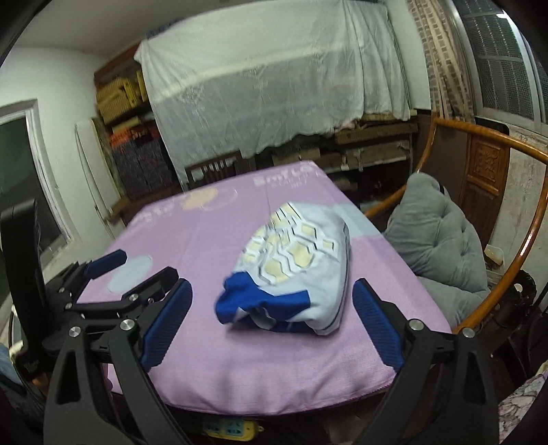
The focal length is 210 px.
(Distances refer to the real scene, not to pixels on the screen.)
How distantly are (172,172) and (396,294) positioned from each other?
5.661 feet

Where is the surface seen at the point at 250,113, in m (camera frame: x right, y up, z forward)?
(-0.143, 0.742, 1.252)

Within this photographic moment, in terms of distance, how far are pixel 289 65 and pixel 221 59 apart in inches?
18.20

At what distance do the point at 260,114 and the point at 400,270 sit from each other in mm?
1289

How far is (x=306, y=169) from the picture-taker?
0.836 meters

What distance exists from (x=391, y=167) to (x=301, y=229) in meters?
1.550

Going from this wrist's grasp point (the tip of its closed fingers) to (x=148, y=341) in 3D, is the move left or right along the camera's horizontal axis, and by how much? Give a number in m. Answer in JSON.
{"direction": "left", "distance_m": 0.048}

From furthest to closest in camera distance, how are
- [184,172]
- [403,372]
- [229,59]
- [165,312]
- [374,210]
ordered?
[184,172] → [229,59] → [374,210] → [165,312] → [403,372]

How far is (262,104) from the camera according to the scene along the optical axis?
48.48 inches

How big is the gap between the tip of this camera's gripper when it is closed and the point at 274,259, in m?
0.210

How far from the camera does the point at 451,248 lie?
409 mm

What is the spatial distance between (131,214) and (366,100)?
207.2 centimetres

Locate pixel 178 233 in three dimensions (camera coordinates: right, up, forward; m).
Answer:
(-0.303, -0.024, 0.630)

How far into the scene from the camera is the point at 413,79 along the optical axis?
1024mm

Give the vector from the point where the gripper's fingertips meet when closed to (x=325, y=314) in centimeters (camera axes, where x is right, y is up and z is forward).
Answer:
(6.4, -7.4, 11.0)

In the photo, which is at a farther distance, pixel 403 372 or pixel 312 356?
pixel 312 356

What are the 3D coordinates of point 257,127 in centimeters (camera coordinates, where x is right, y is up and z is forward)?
(-10.4, 66.0, 130.5)

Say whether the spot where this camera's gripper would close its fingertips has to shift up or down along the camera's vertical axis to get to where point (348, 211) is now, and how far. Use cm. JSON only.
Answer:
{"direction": "up", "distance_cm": 7.4}

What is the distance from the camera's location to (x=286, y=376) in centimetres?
21.7

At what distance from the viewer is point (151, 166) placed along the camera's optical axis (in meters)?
1.512

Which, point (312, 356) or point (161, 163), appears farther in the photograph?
point (161, 163)

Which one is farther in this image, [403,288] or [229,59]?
[229,59]

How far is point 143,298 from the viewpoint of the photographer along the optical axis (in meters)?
0.121

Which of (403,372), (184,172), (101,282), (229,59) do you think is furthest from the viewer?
(184,172)

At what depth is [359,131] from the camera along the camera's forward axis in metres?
1.286

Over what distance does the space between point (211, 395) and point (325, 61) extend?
1672mm

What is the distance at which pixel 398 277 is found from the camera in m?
0.304
